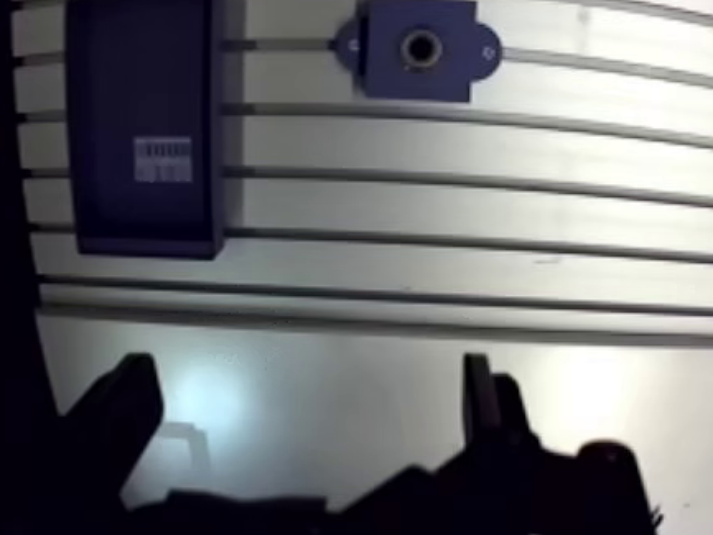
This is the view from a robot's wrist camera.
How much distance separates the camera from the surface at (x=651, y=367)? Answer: 50.9 cm.
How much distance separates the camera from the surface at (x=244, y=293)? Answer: 53.0 cm.
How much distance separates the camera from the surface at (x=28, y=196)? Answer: 51.3 cm.
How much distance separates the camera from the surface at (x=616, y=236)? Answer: 48.2 cm.
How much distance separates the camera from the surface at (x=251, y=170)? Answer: 49.6 cm.
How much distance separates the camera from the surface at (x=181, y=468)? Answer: 59.2 cm.
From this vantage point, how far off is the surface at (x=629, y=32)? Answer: 42.2 cm, roughly.
